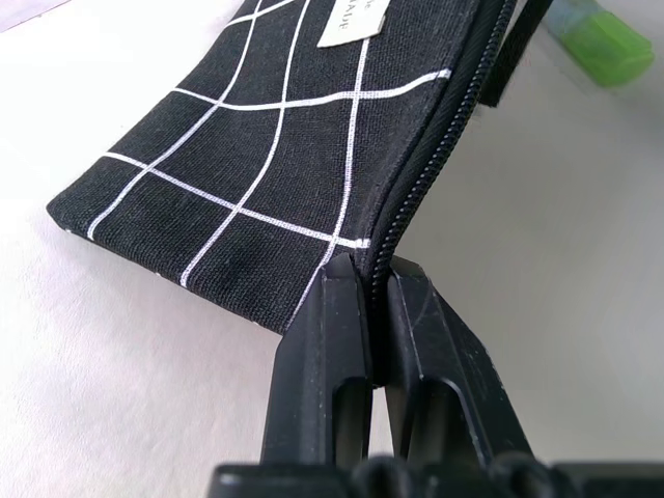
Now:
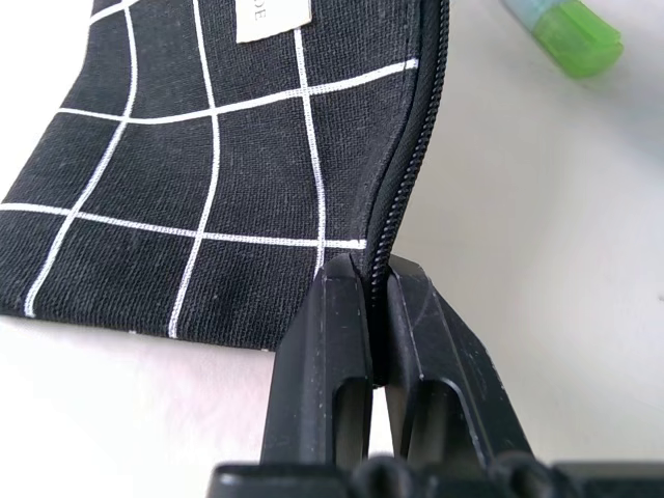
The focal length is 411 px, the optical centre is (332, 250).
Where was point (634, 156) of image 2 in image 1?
[661, 161]
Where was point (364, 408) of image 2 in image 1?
on the gripper
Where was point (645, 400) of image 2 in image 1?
out of view
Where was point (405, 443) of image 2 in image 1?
on the gripper
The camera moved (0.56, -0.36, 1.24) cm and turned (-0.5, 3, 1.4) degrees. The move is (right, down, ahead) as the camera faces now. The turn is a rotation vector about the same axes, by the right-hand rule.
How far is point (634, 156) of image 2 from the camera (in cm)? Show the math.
Match in image 1: (661, 161)
Lens distortion: too large to triangulate
Depth ~ 16.1 cm
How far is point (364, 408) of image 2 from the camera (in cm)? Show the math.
Match in image 1: it moves with the camera, so can't triangulate
Depth ~ 6.3 cm
